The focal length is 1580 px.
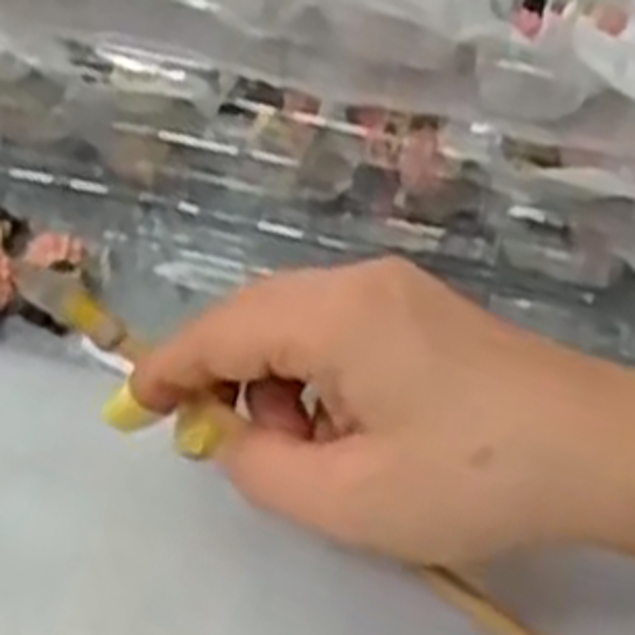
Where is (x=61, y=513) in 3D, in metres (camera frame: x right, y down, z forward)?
(-0.069, 0.053, 0.433)

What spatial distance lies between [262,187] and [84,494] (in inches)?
4.82

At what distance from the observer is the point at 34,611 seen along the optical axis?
0.410 metres

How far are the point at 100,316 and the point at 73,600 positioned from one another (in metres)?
0.073

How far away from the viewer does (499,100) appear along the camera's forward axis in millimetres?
468

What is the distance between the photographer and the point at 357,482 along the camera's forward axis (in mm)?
360

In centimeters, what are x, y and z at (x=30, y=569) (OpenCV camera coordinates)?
(-7.5, 6.6, 42.0)

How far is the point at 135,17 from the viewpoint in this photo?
48.3cm

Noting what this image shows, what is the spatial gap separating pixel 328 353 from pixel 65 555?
106 mm

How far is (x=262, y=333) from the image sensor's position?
0.372m

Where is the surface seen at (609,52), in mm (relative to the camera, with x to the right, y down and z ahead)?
(79, -72, 425)

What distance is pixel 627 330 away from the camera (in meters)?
0.493

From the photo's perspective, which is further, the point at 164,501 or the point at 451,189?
the point at 451,189

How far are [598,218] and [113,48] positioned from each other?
159 mm

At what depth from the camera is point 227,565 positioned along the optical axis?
41.1cm

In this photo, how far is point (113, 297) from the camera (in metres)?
0.513

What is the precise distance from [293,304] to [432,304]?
3.2cm

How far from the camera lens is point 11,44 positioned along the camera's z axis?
49.6cm

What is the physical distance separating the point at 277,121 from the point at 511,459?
6.71 inches
